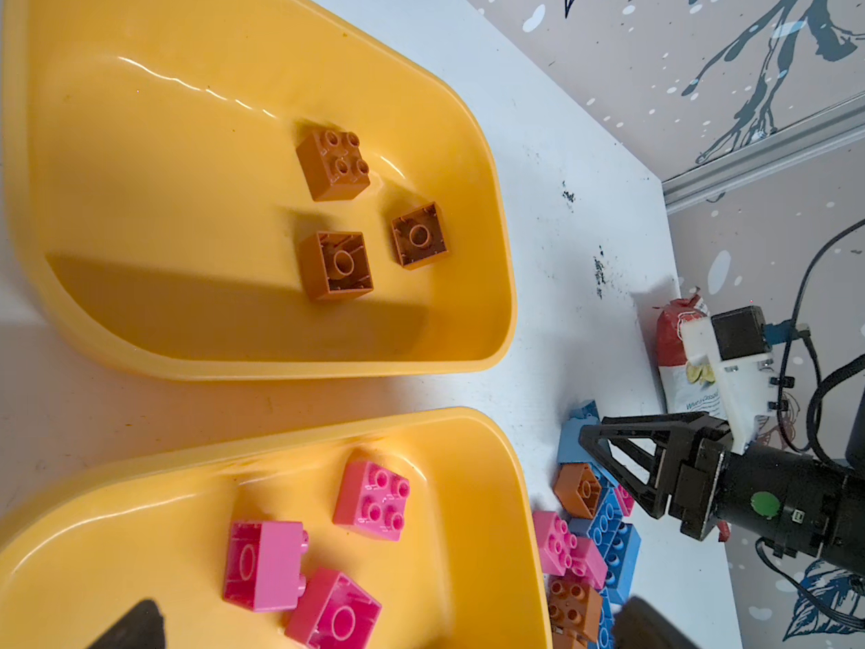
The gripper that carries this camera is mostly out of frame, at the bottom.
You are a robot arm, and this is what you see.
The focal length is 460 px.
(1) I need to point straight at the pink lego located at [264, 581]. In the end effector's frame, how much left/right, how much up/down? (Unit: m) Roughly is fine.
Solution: 0.05 metres to the left; 0.07 metres down
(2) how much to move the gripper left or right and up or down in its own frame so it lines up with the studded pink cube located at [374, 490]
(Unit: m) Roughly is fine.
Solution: 0.01 metres to the left; 0.08 metres down
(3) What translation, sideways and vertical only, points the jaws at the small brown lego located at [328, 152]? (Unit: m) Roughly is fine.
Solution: 0.03 metres to the left; 0.07 metres up
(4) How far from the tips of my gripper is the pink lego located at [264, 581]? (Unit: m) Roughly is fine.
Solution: 0.11 metres
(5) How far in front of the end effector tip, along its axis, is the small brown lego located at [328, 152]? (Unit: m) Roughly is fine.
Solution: 0.22 metres
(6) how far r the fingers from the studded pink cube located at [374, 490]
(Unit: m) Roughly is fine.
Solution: 0.15 metres
